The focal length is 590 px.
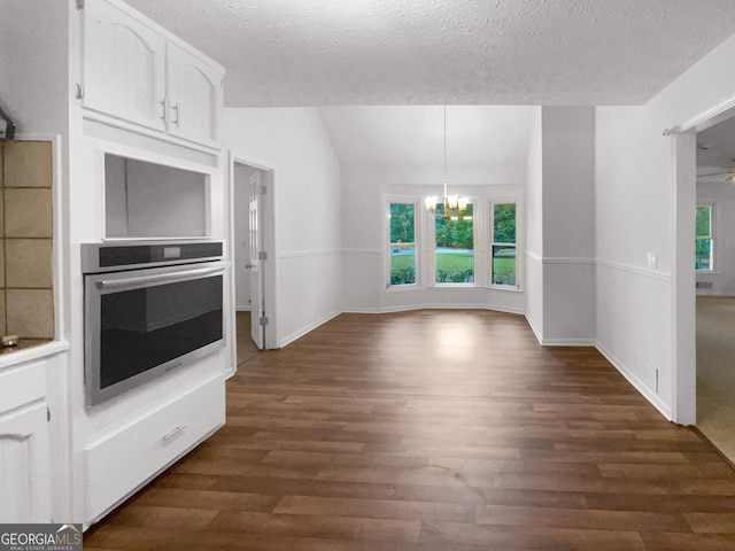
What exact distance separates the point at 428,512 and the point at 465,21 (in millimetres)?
2325

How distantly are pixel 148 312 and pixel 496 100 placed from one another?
3.05 m

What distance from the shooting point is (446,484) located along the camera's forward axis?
9.87ft

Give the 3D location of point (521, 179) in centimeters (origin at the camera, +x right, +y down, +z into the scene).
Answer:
(254, -158, 978)

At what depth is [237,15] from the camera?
2812mm

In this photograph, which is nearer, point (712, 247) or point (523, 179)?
point (523, 179)

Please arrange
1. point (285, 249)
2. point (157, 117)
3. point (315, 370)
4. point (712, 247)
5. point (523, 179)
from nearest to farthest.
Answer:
point (157, 117)
point (315, 370)
point (285, 249)
point (523, 179)
point (712, 247)

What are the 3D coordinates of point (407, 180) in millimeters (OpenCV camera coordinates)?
(659, -1576, 9883)

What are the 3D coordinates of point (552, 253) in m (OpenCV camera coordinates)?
(2.11, -0.26, 6.77)

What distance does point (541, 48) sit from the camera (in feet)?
10.8

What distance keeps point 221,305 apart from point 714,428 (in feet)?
10.6

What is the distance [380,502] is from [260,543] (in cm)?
63

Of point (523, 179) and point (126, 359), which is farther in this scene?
point (523, 179)

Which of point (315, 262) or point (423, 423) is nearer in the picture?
point (423, 423)

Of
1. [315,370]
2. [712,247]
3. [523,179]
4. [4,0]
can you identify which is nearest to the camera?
[4,0]

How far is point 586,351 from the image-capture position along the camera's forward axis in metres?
6.39

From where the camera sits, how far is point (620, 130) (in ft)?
17.8

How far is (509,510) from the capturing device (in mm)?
2725

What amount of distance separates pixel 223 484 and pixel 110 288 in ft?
3.89

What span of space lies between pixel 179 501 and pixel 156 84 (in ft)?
6.68

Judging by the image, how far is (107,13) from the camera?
2559 mm

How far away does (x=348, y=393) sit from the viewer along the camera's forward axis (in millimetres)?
4820

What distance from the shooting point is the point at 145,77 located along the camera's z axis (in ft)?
9.41
